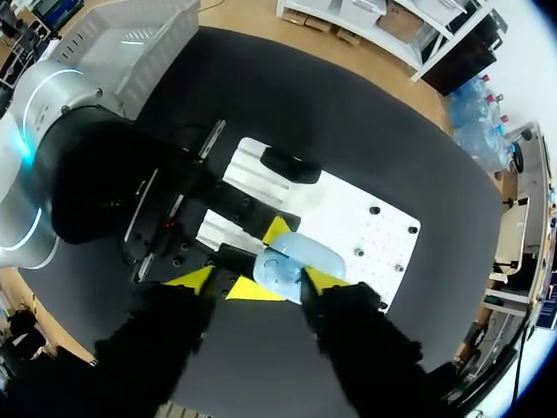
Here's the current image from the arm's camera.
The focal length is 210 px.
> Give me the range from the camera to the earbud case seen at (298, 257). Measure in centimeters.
11.6 centimeters
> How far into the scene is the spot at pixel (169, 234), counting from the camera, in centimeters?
12.4 centimeters
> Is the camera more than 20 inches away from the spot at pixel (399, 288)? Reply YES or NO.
NO
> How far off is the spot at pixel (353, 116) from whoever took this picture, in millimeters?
281 millimeters
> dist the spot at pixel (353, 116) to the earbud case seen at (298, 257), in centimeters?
25.4 centimeters
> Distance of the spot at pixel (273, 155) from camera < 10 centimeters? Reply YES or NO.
NO
